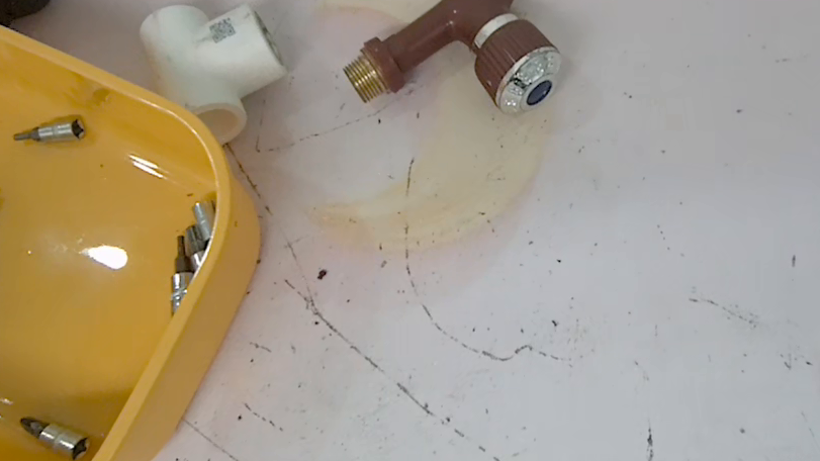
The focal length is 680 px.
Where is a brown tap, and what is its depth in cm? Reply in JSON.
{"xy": [517, 63], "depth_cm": 31.3}
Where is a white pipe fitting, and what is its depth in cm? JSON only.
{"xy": [213, 58], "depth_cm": 32.3}
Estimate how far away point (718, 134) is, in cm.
33.9
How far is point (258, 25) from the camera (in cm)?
32.6
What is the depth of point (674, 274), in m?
0.319
